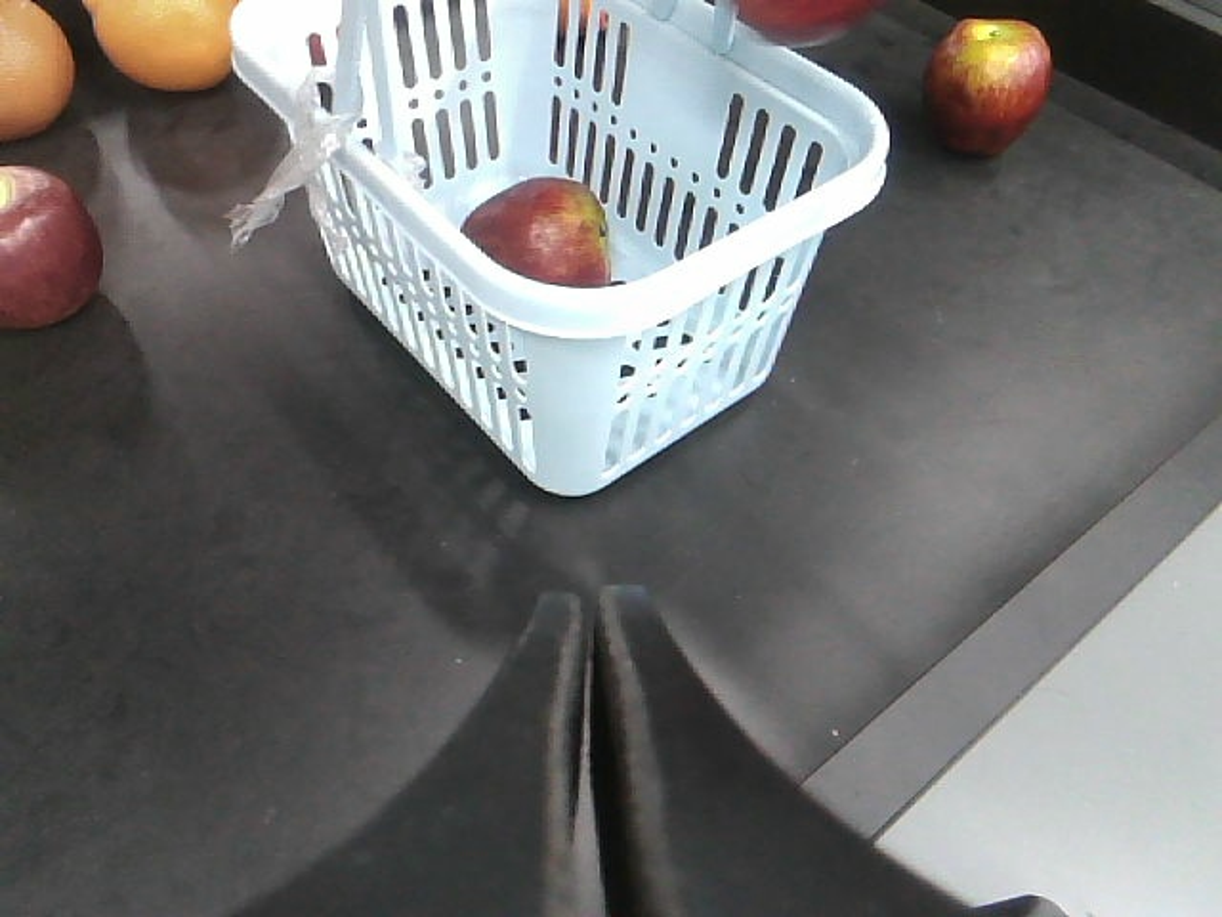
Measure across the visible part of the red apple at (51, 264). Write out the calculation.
Actual size ≈ 7.5 cm
Edge pixels: (51, 174), (51, 323)
Size in pixels = 323 - 174 = 149 px
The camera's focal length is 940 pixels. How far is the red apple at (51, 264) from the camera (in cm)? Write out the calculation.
Distance = focal length × actual size / size in pixels = 940 × 7.5 / 149 = 47.3 cm
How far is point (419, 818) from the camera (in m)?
0.069
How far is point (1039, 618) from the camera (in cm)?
40.5
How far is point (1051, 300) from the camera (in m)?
0.548
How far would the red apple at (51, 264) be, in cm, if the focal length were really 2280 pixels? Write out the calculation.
Distance = focal length × actual size / size in pixels = 2280 × 7.5 / 149 = 114.8 cm
